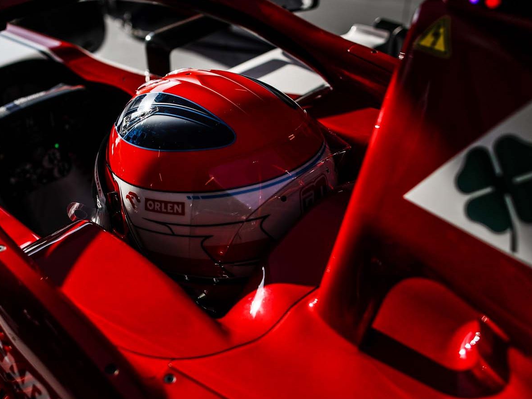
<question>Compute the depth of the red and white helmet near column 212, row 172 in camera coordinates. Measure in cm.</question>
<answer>approximately 68.4 cm</answer>
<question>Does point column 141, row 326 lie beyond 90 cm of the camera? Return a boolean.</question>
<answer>false</answer>
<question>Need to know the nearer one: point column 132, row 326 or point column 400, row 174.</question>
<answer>point column 400, row 174</answer>
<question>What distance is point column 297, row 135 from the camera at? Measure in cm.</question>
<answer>approximately 72.2 cm</answer>
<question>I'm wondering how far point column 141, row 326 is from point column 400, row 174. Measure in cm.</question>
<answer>approximately 27.3 cm</answer>
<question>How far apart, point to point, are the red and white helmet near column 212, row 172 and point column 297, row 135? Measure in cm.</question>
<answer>approximately 11.6 cm</answer>
